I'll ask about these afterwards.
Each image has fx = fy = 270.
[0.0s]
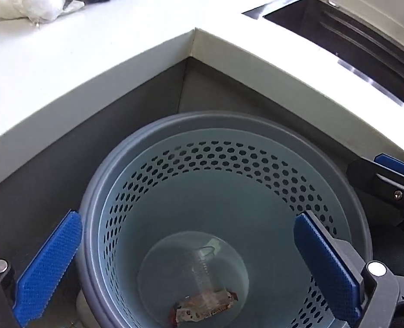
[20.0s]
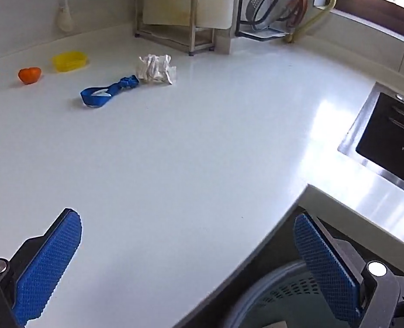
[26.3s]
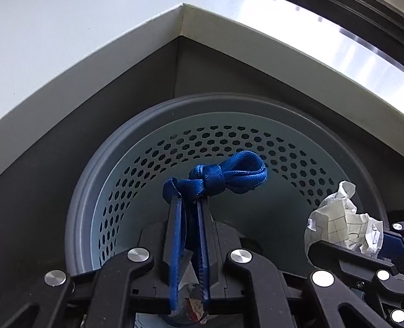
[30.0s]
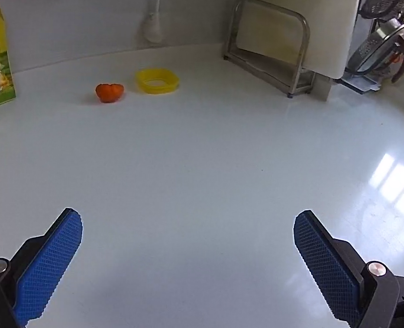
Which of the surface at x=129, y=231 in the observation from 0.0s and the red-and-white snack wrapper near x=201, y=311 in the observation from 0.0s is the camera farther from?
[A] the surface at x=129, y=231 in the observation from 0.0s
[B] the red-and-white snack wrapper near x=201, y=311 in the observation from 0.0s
[B] the red-and-white snack wrapper near x=201, y=311 in the observation from 0.0s
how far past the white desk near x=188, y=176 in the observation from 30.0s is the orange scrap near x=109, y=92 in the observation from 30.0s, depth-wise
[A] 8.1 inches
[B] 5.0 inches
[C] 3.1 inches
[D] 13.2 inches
[C] 3.1 inches
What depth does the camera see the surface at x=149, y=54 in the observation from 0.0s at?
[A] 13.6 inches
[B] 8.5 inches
[B] 8.5 inches
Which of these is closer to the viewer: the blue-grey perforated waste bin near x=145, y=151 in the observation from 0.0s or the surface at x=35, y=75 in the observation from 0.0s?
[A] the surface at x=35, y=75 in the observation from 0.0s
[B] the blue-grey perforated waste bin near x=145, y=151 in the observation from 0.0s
[A] the surface at x=35, y=75 in the observation from 0.0s
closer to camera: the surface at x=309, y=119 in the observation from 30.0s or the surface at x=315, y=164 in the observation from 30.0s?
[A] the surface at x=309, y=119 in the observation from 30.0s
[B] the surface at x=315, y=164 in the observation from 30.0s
[B] the surface at x=315, y=164 in the observation from 30.0s
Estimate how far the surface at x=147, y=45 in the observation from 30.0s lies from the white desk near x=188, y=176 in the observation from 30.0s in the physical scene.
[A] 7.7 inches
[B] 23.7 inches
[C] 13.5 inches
[C] 13.5 inches
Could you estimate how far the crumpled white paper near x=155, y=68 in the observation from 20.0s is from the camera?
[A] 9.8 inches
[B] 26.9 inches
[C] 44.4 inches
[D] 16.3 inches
[D] 16.3 inches
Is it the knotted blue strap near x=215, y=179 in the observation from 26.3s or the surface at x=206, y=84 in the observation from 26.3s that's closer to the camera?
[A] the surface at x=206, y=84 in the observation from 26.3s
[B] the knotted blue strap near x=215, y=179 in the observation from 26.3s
[B] the knotted blue strap near x=215, y=179 in the observation from 26.3s
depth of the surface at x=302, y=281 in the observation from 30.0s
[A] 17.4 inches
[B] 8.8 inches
[B] 8.8 inches
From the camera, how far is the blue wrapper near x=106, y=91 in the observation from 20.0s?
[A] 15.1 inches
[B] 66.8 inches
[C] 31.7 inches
[A] 15.1 inches
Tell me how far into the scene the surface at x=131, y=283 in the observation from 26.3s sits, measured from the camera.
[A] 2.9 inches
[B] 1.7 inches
[A] 2.9 inches
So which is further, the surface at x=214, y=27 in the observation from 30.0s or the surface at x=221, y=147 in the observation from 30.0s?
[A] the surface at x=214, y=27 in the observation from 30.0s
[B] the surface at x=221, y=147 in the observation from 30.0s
[A] the surface at x=214, y=27 in the observation from 30.0s
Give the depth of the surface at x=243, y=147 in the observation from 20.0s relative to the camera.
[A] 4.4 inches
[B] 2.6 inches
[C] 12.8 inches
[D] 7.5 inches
[C] 12.8 inches
